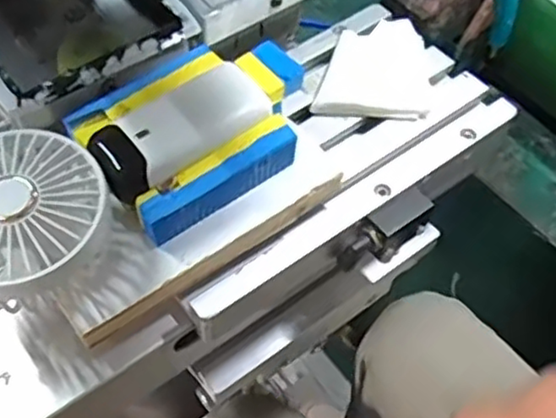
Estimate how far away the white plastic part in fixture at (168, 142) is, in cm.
35.4
